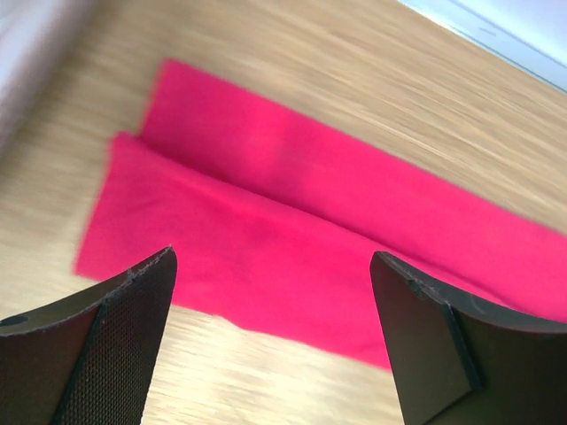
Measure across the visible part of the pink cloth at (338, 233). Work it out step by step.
Real size ≈ 17.8 cm
Edge pixels: (303, 342), (367, 145)
Size in the image = √((367 − 303)² + (342 − 145)²) = 207 px
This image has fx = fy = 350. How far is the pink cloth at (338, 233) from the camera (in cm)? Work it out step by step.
Depth = focal length × real size ÷ size in the image = 350 × 17.8 ÷ 207 = 30.1 cm
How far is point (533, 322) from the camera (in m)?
0.072
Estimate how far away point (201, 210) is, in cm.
27.5
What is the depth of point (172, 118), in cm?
26.9
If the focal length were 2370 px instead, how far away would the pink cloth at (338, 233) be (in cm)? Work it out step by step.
Depth = focal length × real size ÷ size in the image = 2370 × 17.8 ÷ 207 = 203.8 cm
